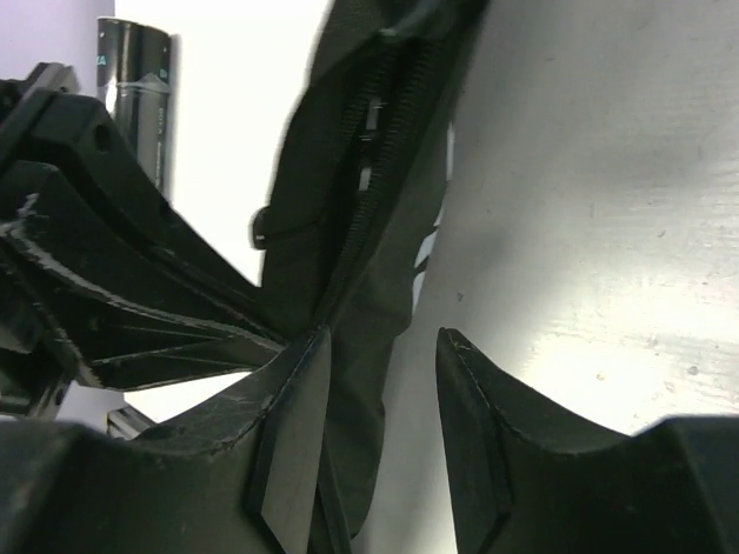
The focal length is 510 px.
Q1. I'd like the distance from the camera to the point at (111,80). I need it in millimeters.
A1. About 507 millimeters

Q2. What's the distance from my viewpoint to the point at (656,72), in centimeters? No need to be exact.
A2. About 23 centimeters

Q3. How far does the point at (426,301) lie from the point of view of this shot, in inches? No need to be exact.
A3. About 13 inches

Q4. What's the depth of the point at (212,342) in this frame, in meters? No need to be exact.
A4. About 0.19 meters

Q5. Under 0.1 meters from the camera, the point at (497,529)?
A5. Yes

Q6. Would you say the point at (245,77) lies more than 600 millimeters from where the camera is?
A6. No

